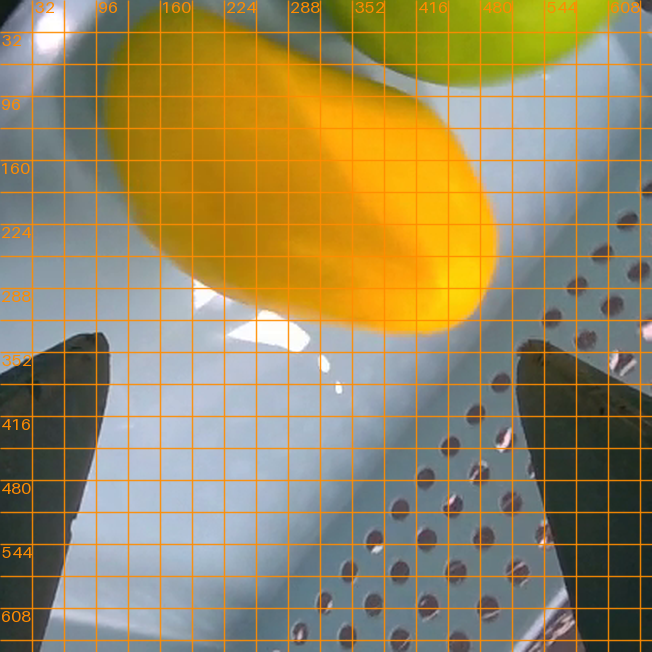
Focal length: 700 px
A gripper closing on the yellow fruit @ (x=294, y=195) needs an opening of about 5.8 centimetres.
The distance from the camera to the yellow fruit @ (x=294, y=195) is 14.7 centimetres.
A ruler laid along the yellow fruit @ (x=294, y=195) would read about 10.1 centimetres.
